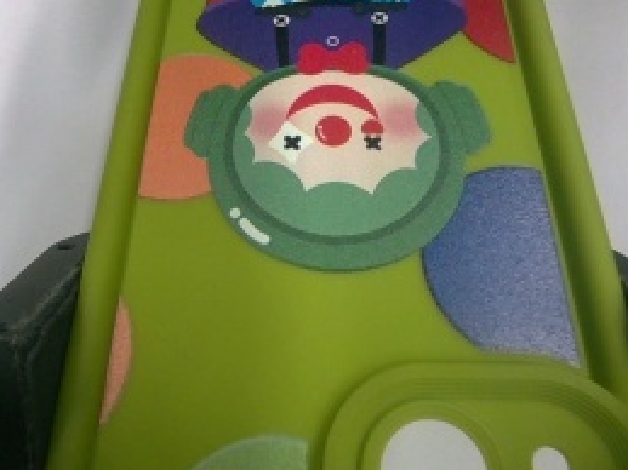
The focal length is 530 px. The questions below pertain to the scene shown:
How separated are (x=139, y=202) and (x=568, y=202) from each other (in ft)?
0.202

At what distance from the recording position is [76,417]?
6.5 cm

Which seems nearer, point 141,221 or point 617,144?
point 141,221

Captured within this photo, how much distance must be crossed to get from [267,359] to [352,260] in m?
0.018

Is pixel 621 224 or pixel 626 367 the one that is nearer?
pixel 626 367

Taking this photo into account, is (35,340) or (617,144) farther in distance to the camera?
(617,144)

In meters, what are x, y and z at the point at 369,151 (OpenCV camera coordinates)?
(0.008, -0.013, 0.079)

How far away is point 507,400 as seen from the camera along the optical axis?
6.6 cm

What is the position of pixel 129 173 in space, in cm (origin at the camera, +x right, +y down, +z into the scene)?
(-2.8, -0.9, 7.8)

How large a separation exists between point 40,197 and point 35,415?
0.127 metres

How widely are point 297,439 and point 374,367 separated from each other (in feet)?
0.043

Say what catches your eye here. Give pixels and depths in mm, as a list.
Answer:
- case (309, 335): 69 mm

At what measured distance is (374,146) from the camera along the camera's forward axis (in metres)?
0.080

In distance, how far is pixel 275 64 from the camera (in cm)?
8.6

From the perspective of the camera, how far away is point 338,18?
0.089 metres

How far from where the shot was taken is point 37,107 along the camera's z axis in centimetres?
17.8

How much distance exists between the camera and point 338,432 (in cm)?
6.3

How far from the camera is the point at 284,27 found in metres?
0.089
